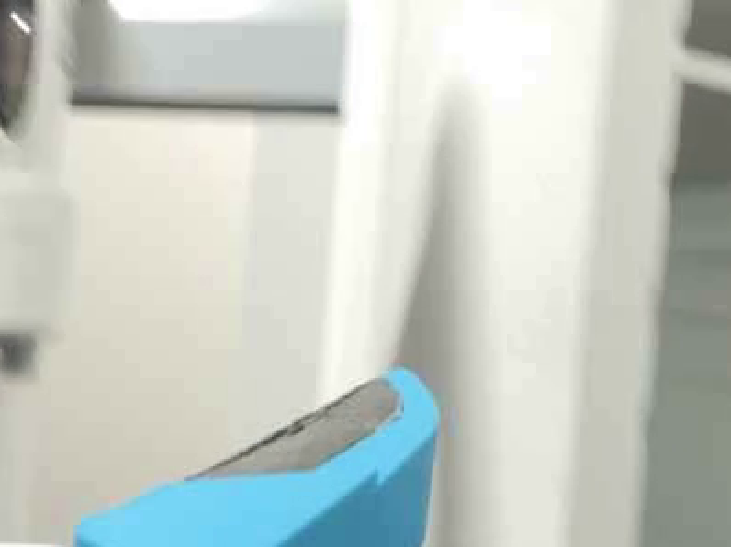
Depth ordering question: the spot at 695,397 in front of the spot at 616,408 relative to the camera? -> no
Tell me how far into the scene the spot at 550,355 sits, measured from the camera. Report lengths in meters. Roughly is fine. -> roughly 0.29m
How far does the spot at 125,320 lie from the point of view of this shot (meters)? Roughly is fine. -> roughly 1.10m
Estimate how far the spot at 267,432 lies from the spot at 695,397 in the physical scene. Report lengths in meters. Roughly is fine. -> roughly 0.29m
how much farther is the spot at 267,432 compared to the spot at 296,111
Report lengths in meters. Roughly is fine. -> roughly 0.18m
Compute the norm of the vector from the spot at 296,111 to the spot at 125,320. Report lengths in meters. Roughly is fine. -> roughly 0.84m
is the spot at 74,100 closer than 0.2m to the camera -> no
